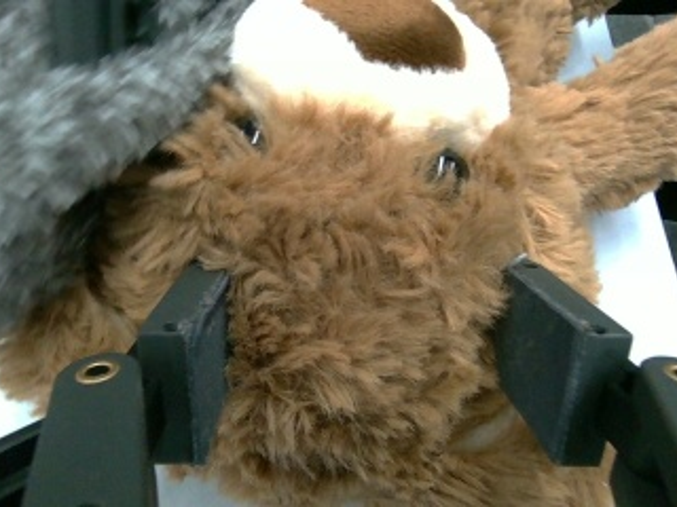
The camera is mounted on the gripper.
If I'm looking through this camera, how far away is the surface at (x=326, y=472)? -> Looks like 8.8 centimeters.
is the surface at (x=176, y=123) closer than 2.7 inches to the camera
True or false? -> false
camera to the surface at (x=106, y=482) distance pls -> 4.7 centimeters.
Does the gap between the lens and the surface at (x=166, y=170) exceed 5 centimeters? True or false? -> true
